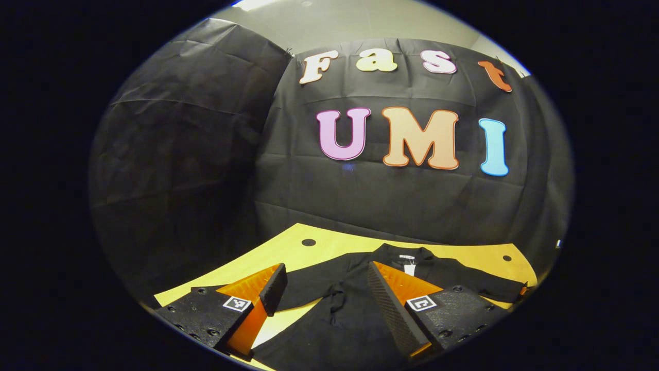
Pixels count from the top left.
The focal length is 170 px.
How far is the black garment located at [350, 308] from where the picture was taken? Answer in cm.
The depth is 25.0cm.

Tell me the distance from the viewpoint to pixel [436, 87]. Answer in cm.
About 49.9cm from the camera.

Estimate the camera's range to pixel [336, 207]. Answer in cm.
It's about 83.5cm away.

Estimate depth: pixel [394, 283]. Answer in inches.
Approximately 3.6in.

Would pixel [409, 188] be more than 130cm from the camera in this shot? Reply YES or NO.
NO

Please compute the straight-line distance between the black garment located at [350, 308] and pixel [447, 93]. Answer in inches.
Best guess: 37.8in.

